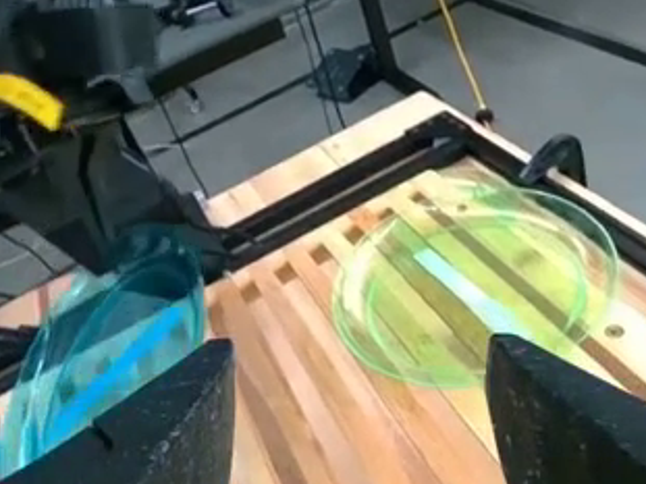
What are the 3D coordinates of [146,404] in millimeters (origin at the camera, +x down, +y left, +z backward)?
(19, 20, -77)

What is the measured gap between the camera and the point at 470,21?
328.8 centimetres

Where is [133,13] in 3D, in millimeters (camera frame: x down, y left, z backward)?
(-108, 90, -317)

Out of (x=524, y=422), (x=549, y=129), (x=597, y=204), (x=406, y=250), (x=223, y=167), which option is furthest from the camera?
(x=223, y=167)

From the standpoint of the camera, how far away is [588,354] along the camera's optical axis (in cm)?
33.7

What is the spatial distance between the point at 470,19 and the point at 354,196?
2.77 m

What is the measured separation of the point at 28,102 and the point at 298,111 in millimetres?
2748

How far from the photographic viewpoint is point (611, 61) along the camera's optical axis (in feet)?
8.53

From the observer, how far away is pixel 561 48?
279.4cm

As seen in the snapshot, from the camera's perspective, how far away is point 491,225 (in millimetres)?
422

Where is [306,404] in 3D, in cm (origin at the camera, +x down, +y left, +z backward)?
(8.8, 0.9, -36.7)

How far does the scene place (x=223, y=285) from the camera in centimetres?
47.7

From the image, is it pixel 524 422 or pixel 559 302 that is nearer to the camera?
pixel 524 422

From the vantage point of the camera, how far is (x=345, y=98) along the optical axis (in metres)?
2.95

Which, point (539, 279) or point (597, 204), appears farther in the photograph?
point (597, 204)

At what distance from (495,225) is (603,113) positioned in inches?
85.49

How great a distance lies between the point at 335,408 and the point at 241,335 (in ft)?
0.31

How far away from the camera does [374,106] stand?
2.85m

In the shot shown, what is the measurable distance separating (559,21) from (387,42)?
76.4 cm

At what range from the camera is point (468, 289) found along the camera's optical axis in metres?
0.39

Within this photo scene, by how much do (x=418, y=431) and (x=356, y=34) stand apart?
329.6 centimetres

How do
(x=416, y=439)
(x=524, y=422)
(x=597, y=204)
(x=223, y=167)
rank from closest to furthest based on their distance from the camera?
(x=524, y=422)
(x=416, y=439)
(x=597, y=204)
(x=223, y=167)

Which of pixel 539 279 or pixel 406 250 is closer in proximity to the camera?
pixel 539 279
